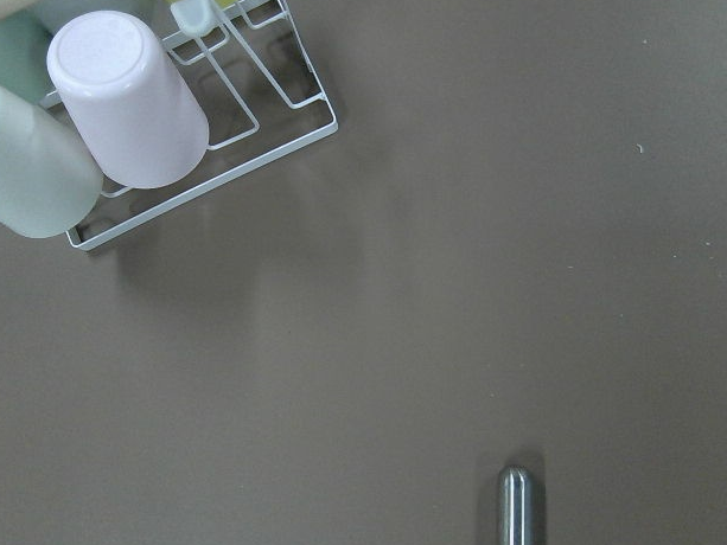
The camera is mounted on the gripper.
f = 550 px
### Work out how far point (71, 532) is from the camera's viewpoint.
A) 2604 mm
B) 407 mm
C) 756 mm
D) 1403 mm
B

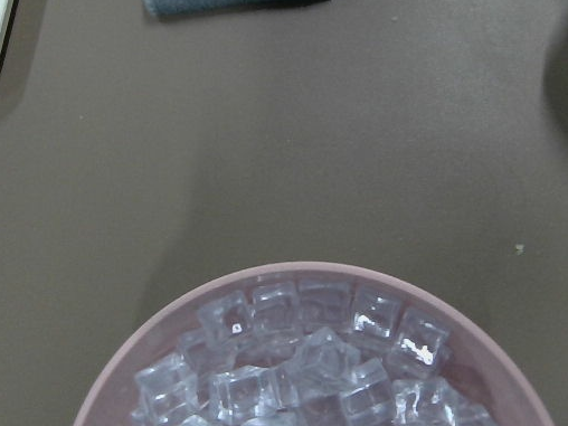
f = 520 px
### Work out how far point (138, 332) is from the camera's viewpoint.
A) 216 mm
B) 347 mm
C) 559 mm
A

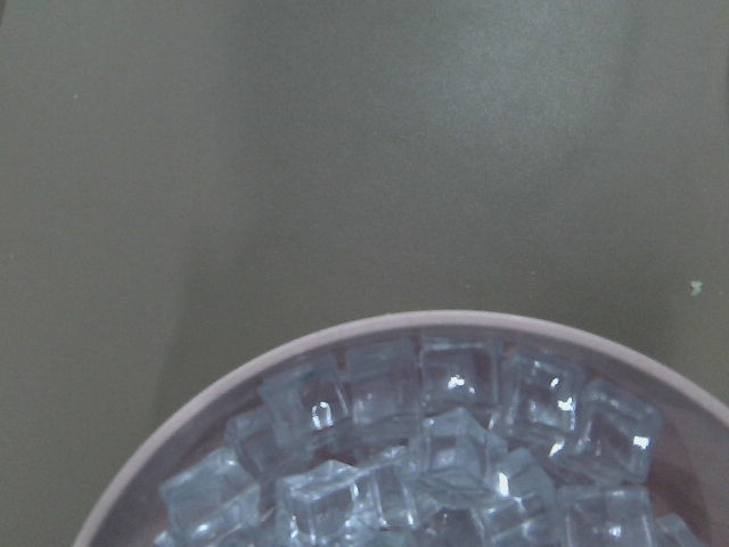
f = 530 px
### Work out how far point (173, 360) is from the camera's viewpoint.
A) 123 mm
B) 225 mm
B

